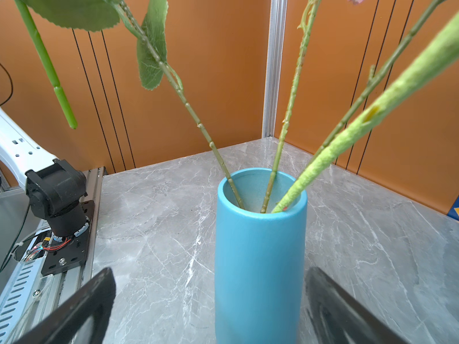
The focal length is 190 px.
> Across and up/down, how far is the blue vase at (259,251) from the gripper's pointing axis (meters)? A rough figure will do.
right 0.04 m / down 0.03 m
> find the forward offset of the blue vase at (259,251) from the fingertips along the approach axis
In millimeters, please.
~36 mm
